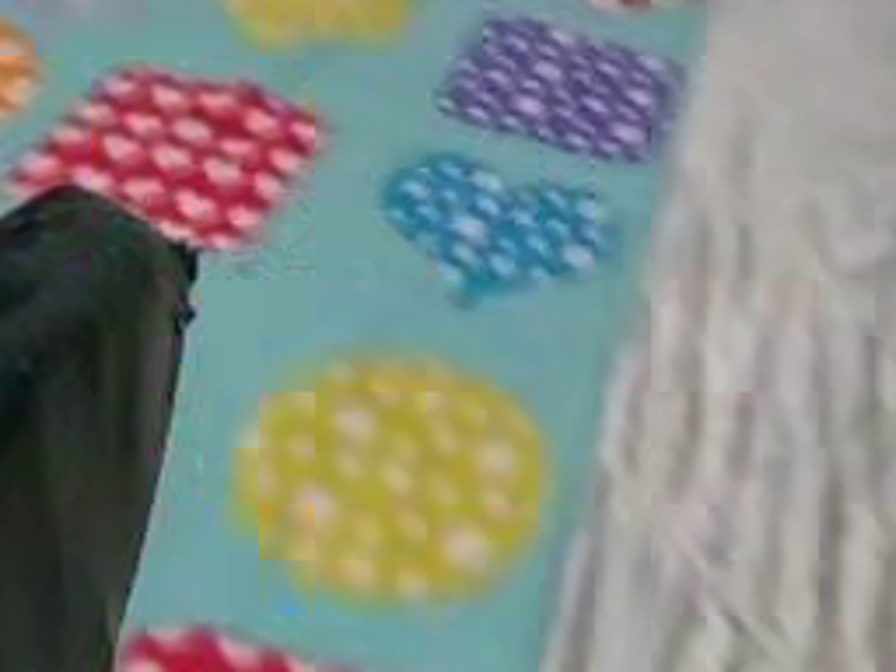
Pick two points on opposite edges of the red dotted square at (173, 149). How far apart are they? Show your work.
Real size ~ 12.4 cm
Edges: (67, 119), (293, 184)
Apparent size = sqrt((293 - 67)**2 + (184 - 119)**2) = 235 px
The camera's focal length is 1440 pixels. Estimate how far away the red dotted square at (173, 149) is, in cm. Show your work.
Depth = focal length * real size / apparent size = 1440 * 12.4 / 235 = 76.0 cm
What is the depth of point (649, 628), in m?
0.553
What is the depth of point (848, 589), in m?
0.585
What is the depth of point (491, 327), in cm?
67.3
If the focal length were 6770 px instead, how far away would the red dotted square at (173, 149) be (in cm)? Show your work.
Depth = focal length * real size / apparent size = 6770 * 12.4 / 235 = 357.2 cm
